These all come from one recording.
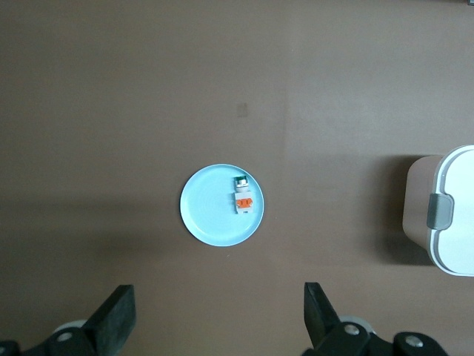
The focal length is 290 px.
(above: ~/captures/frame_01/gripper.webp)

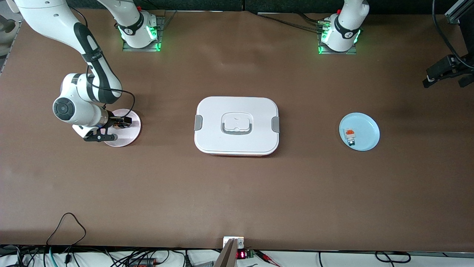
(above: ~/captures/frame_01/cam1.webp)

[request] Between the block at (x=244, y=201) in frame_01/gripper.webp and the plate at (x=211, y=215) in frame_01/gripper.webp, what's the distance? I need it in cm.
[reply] 8.5 cm
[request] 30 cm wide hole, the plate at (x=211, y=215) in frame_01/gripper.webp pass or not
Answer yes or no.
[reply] Yes
